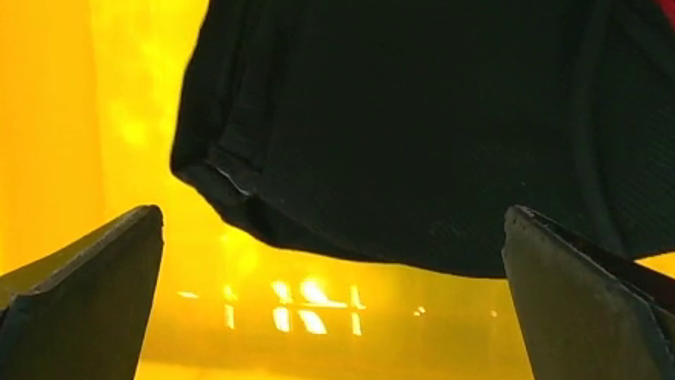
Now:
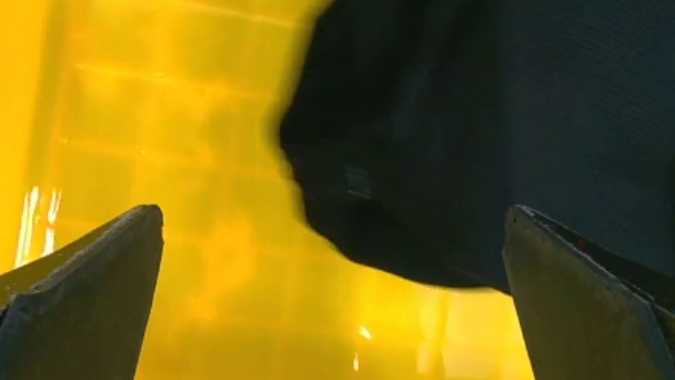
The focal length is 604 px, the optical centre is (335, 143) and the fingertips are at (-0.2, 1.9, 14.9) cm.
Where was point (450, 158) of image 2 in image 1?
[296, 157]
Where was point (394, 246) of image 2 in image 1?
[297, 232]
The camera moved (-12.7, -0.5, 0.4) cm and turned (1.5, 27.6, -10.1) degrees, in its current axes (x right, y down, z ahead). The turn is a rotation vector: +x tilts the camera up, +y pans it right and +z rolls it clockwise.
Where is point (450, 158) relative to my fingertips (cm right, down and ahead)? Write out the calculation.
In image 1: (296, 157)
Lens distortion: small
With the camera's turn undone = (296, 157) rotated by (-1.5, -27.6, 10.1) degrees = (-35, 139)
Shift in x = -35 - 450 = -485 px
Pixels from centre = -35 - 335 = -370 px
Depth = (focal length · move right - pixels from centre · move ahead) / shift = (604 · (-12.7) - (-370) · 0.4) / (-485) = (-7670.8 - (-148)) / (-485) = -7522.8 / (-485) = 15.5 cm
Right of the camera = (x - centre x) · depth / focal length = (450 - 335) · 15.5 / 604 = 3.0 cm
Down from the camera = (y - centre y) · depth / focal length = (158 - 143) · 15.5 / 604 = 0.4 cm
From the fingertips = (right, down, depth) - fingertips = (3.0, 0.4, 15.5) - (-0.2, 1.9, 14.9) = (3.2, -1.5, 0.6) cm
Between the fingers? no
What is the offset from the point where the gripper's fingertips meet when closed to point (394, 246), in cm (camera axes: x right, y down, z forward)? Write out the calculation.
In image 1: (297, 232)
Lens distortion: small
With the camera's turn undone = (297, 232) rotated by (-1.5, -27.6, 10.1) degrees = (-51, 227)
Shift in x = -51 - 394 = -445 px
Pixels from centre = -51 - 335 = -386 px
Depth = (focal length · move right - pixels from centre · move ahead) / shift = (604 · (-12.7) - (-386) · 0.4) / (-445) = (-7670.8 - (-154.4)) / (-445) = -7516.4 / (-445) = 16.9 cm
Right of the camera = (x - centre x) · depth / focal length = (394 - 335) · 16.9 / 604 = 1.7 cm
Down from the camera = (y - centre y) · depth / focal length = (246 - 143) · 16.9 / 604 = 2.9 cm
From the fingertips = (right, down, depth) - fingertips = (1.7, 2.9, 16.9) - (-0.2, 1.9, 14.9) = (1.9, 1.0, 2.0) cm
Between the fingers? no
